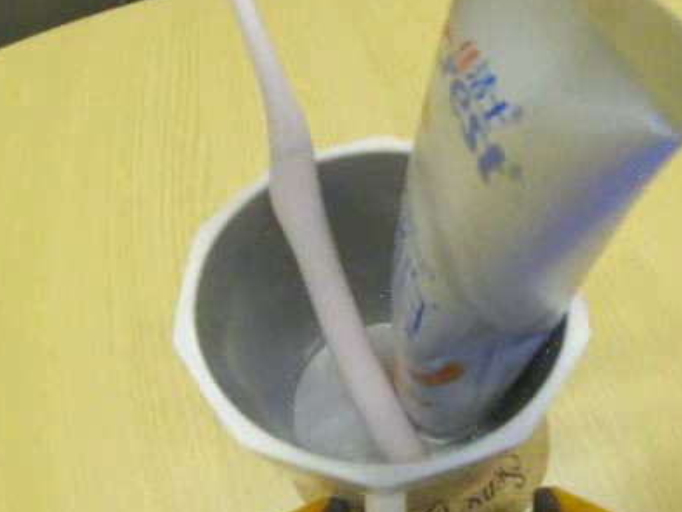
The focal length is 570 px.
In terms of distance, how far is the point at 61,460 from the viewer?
21.0 cm

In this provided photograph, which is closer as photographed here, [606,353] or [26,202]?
[606,353]

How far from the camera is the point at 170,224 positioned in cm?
27.3

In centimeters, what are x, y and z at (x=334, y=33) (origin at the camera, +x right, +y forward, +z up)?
(-0.9, 34.5, 16.8)

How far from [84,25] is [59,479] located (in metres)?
0.393

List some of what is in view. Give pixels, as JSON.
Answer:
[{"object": "white cup", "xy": [229, 280]}, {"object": "small round coaster", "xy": [495, 483]}, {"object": "silver toothpaste tube", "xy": [526, 137]}, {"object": "pale toothbrush", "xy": [285, 153]}]

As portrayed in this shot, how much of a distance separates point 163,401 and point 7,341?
0.097 metres

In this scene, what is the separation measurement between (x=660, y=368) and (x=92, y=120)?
356 millimetres

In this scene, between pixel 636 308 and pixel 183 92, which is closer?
pixel 636 308

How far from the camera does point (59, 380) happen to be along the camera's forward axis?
9.04 inches

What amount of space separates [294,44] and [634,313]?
278mm

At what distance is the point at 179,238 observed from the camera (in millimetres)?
268

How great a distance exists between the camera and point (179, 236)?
0.881 feet

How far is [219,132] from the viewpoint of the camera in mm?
305

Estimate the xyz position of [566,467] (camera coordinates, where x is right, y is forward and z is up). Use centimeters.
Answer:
(8.7, 19.3, -9.6)

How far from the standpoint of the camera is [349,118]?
0.299 meters

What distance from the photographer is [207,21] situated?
37.5 cm
